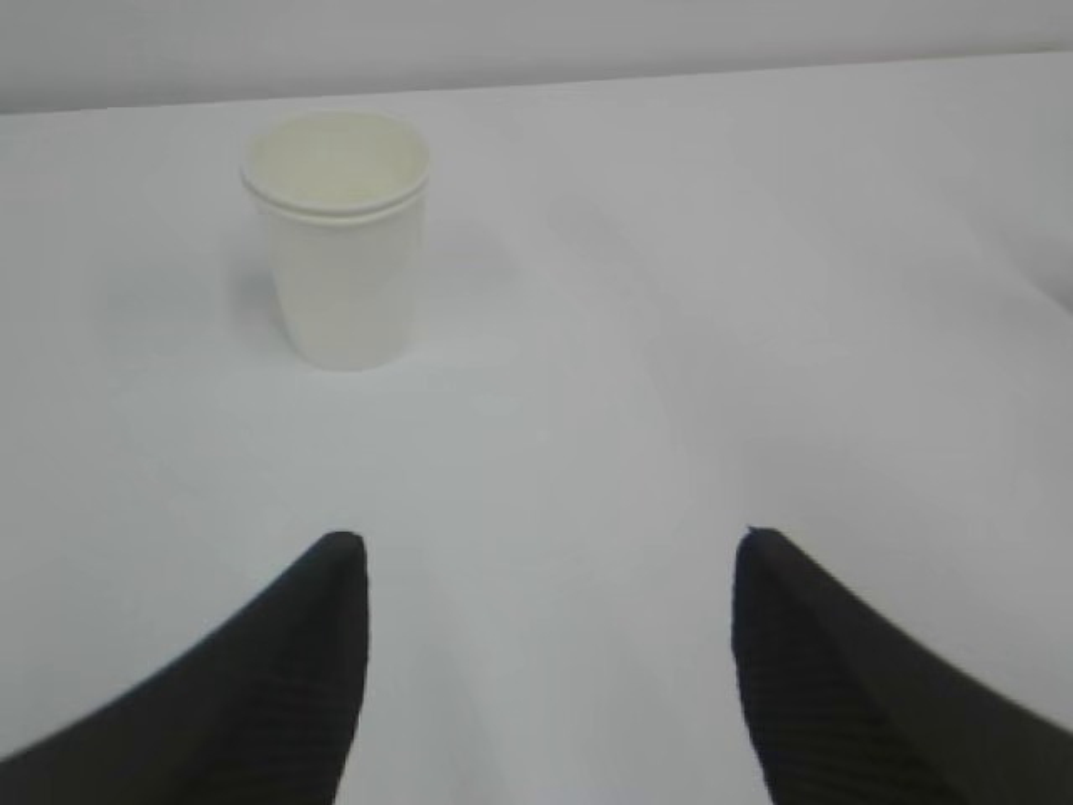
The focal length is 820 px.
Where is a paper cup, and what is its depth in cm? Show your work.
Location: (337, 180)
Endpoints: (316, 362), (340, 111)
Size in pixels = √((340 − 316)² + (362 − 111)²) = 252 px
True size ≈ 10.0 cm
Distance = focal length × true size / size in pixels = 820 × 10.0 / 252 = 32.5 cm
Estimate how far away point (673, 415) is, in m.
0.340
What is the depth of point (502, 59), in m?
0.572
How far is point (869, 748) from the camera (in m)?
0.078
